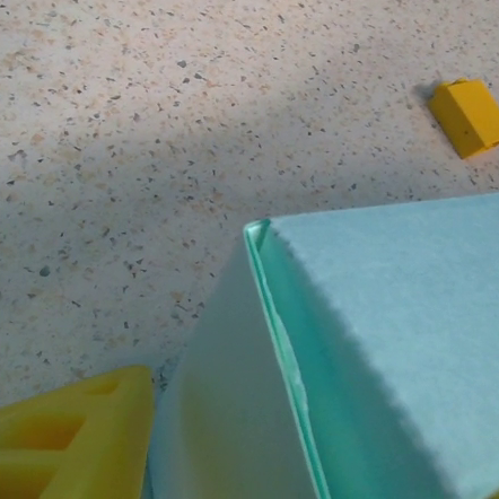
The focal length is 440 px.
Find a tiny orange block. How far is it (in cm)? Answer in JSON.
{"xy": [470, 117], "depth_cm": 23.1}
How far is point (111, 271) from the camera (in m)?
0.150
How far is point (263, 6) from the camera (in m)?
0.232
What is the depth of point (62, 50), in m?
0.178
